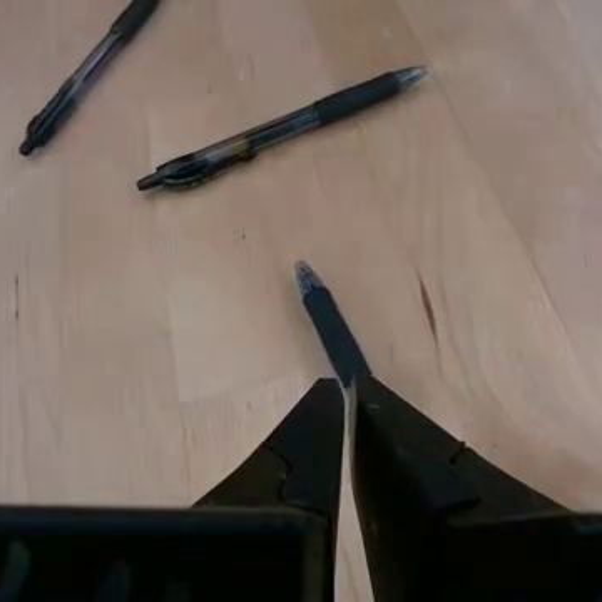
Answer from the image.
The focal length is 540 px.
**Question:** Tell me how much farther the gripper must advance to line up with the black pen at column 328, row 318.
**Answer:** 90mm

